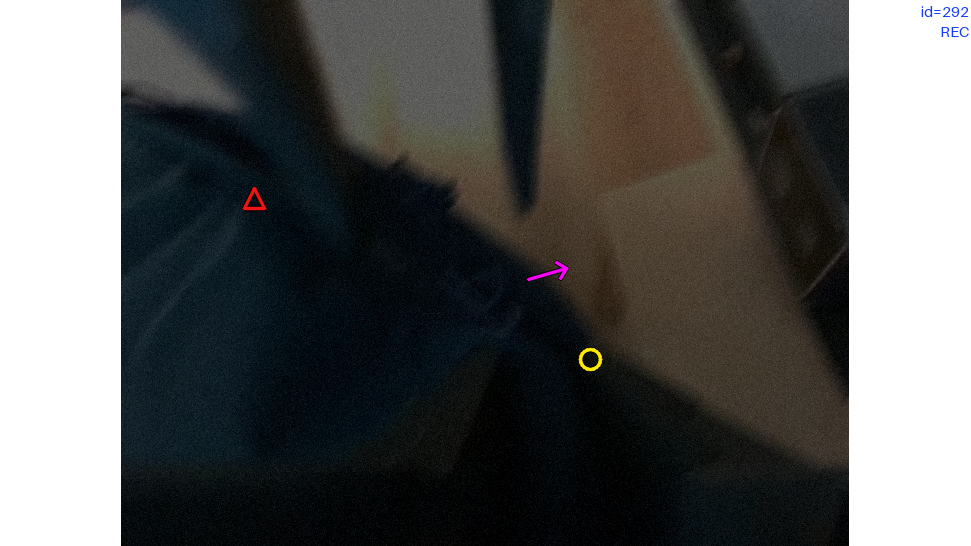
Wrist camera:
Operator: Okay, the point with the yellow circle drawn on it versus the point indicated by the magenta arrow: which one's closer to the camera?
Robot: the point with the yellow circle drawn on it
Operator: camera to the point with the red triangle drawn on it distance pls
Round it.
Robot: roughly 0.15 m
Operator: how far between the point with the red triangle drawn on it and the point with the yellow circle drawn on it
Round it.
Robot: roughly 0.11 m
